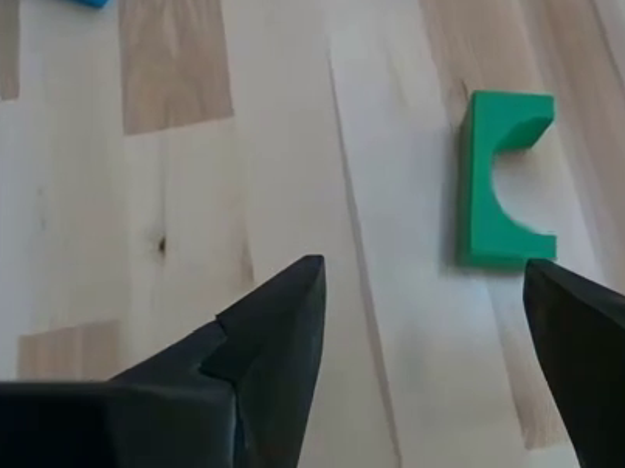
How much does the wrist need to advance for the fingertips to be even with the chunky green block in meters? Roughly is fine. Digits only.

0.08

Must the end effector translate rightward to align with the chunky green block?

Yes

